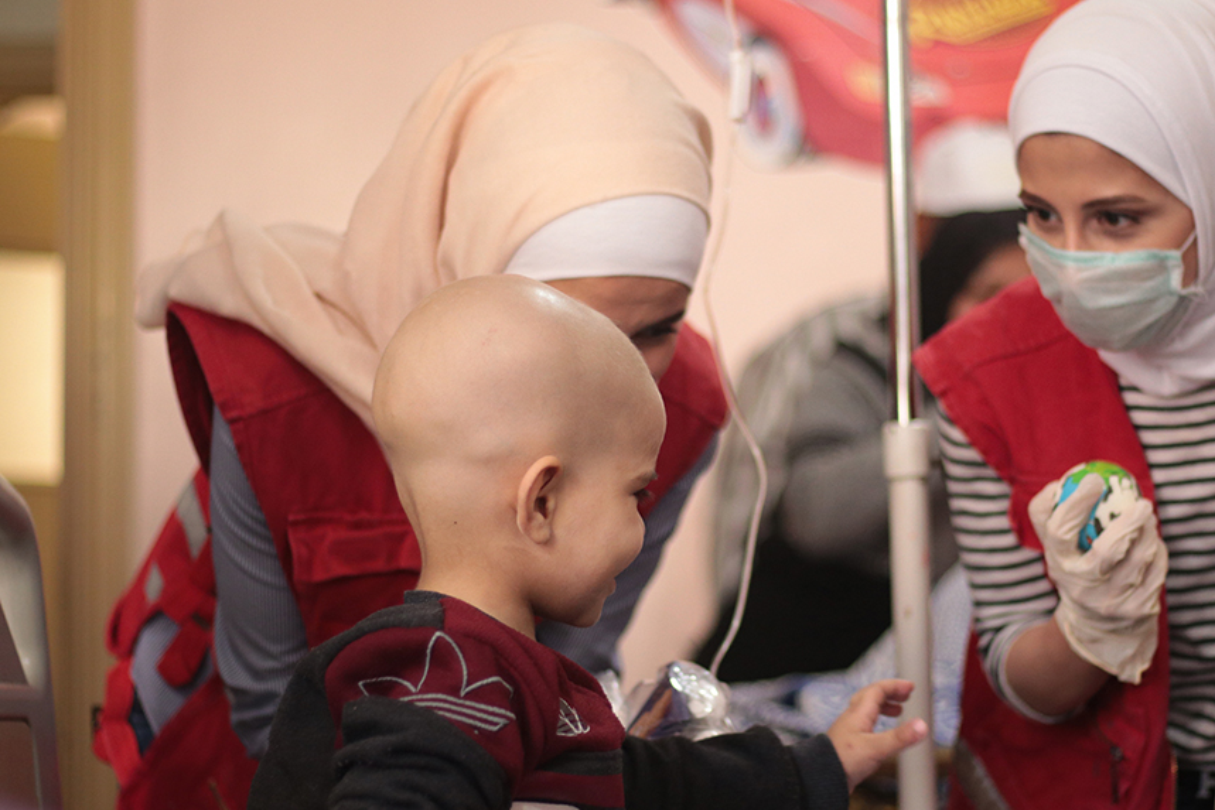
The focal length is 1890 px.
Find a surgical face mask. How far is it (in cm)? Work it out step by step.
Position in the image: (1112, 293)
Endpoints: (1034, 273), (1187, 310)
Size in pixels = sqrt((1187 - 1034)**2 + (310 - 273)**2) = 157 px
True size ~ 11.3 cm
Distance from the camera = focal length * true size / size in pixels = 1890 * 11.3 / 157 = 136.0 cm
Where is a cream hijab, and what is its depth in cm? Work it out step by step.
Position in the image: (450, 197)
Endpoints: (146, 325), (665, 81)
Size in pixels = sqrt((665 - 146)**2 + (325 - 81)**2) = 573 px
True size ~ 42.6 cm
Distance from the camera = focal length * true size / size in pixels = 1890 * 42.6 / 573 = 140.5 cm
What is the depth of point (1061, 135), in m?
1.373
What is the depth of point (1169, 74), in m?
1.358
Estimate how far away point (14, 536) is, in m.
1.079
